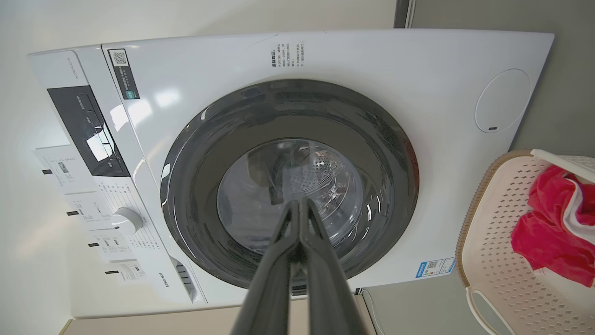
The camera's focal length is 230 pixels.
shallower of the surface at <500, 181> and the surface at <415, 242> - The surface at <500, 181>.
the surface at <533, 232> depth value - 41.8 cm.
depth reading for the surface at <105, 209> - 52.1 cm.
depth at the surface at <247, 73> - 34.6 cm.
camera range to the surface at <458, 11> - 62.0 cm.
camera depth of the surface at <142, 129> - 38.4 cm.
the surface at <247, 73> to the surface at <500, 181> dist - 46.9 cm.
